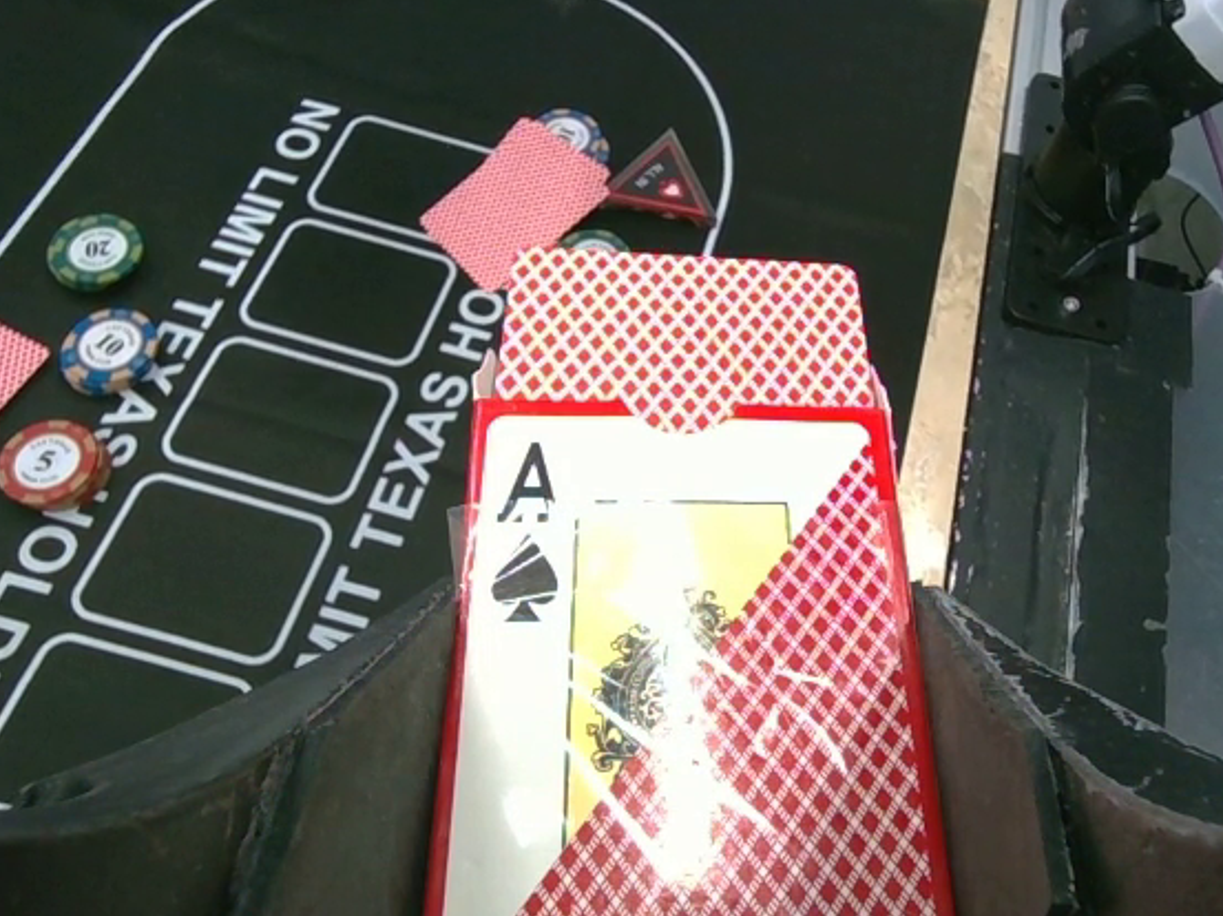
The green chip at (x=93, y=251) — how wide is it in reality? (Unit: m)
0.045 meters
Looking at this photo, what's the depth of the green chip at (x=93, y=251)? (Unit: m)
0.468 meters
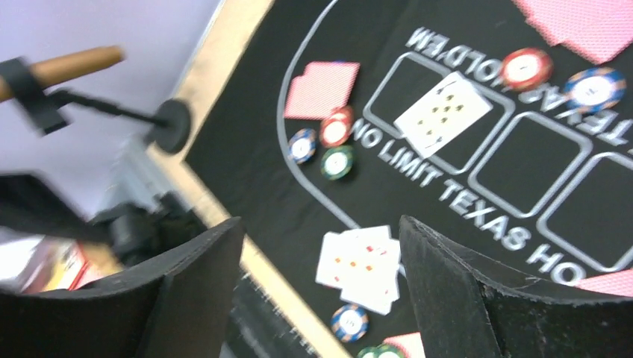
The card at (x=449, y=108) — how wide is it in reality? (Unit: m)
0.063 meters
Looking at this photo, what's the depth of the card at (x=449, y=108)? (Unit: m)
0.375 meters
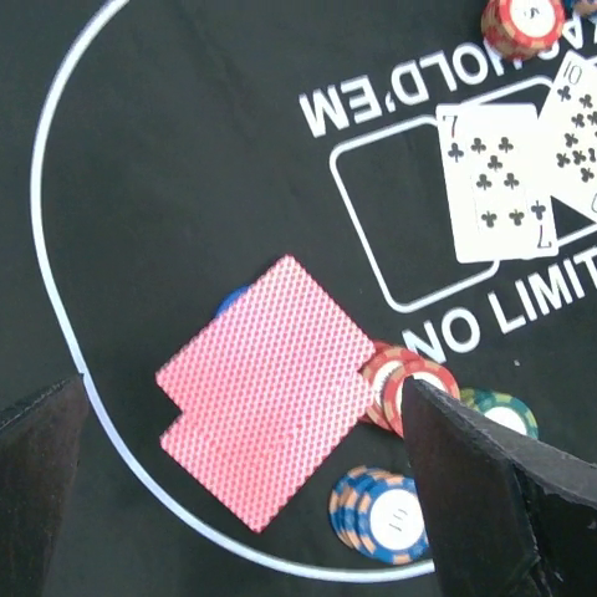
Looking at this photo, what's the depth of the playing card at (x=503, y=229)? (Unit: m)
0.293 meters
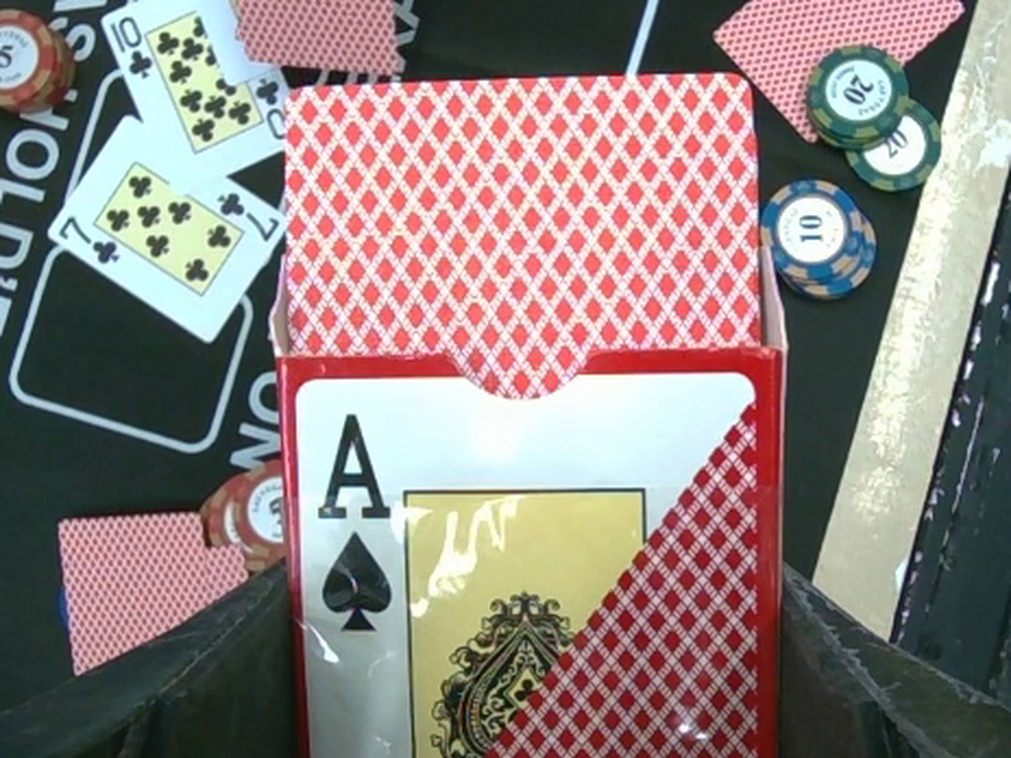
Looking at this photo, what's the depth of the playing card at (x=173, y=238)? (Unit: m)
0.396 meters
